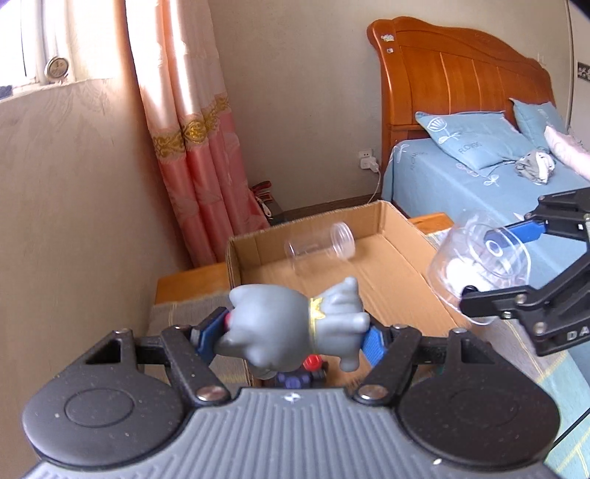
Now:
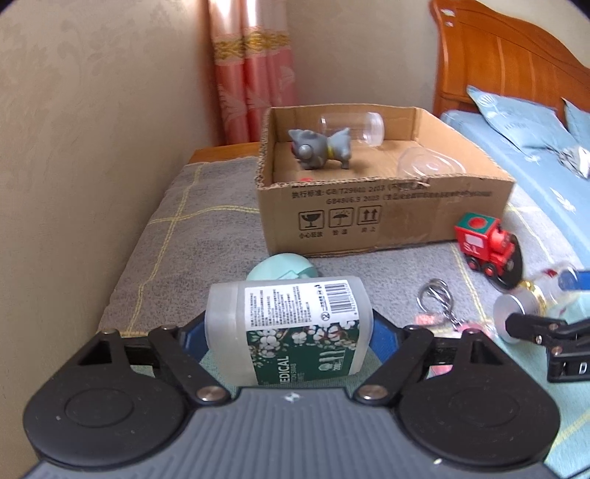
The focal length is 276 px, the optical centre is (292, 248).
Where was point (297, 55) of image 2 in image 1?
[238, 111]
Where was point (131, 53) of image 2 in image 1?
[65, 212]
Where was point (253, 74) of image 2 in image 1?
[199, 168]
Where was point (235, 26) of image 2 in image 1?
[171, 117]
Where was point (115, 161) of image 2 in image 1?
hidden
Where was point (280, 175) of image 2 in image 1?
hidden
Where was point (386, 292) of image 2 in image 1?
hidden
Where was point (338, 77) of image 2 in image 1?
[282, 127]
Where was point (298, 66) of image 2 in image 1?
[241, 123]
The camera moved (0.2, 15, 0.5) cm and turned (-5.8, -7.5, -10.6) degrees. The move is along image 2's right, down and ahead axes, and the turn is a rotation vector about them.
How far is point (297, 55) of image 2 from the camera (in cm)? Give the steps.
Same point in image 1: (238, 111)
Lens distortion: too large to triangulate
Depth ≈ 104.1 cm
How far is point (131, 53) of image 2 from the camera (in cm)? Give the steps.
Same point in image 1: (65, 212)
Lens distortion: too large to triangulate
Depth ≈ 24.9 cm
